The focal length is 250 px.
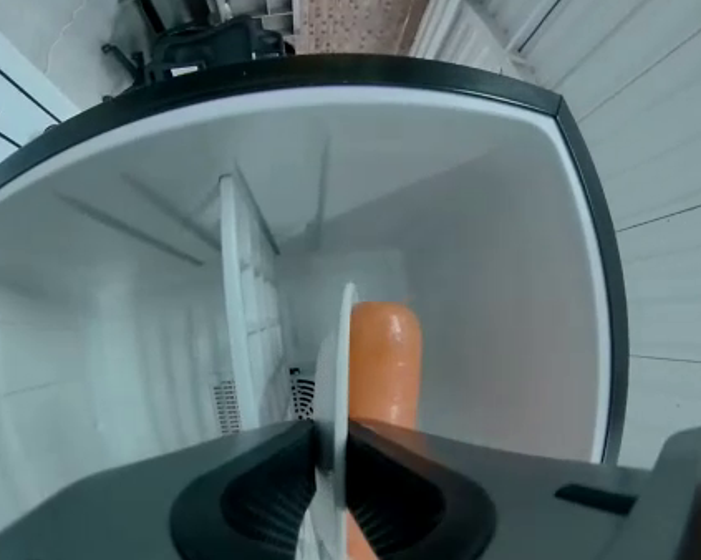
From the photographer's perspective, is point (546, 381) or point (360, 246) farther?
point (360, 246)

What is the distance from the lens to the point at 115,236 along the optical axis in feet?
0.398

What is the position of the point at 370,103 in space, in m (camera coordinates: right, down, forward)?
(0.008, -0.063, 0.080)

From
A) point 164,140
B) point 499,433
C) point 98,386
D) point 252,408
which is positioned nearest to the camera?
point 164,140

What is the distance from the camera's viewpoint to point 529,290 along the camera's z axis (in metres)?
0.122

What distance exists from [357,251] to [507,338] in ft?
0.558

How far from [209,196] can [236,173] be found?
2.5 centimetres

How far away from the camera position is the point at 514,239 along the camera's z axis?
127 mm

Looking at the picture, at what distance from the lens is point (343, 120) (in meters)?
0.087

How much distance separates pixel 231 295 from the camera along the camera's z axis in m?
0.108

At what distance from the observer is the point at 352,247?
254 mm

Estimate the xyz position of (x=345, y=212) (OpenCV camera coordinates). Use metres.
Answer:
(-0.003, -0.046, 0.170)

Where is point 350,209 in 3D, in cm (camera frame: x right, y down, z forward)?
(0.0, -4.8, 16.7)

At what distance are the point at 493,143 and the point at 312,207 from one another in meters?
0.106

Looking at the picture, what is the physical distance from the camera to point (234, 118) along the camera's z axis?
74 mm

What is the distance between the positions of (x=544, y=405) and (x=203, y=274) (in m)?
0.308

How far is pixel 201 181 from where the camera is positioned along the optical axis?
0.112m

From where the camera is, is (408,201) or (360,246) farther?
(360,246)

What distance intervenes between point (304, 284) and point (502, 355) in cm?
19.3

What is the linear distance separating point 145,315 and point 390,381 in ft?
0.926

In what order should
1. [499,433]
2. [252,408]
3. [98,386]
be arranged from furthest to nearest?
[98,386], [499,433], [252,408]

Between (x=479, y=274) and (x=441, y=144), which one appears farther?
(x=479, y=274)

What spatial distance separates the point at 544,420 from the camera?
0.354 feet
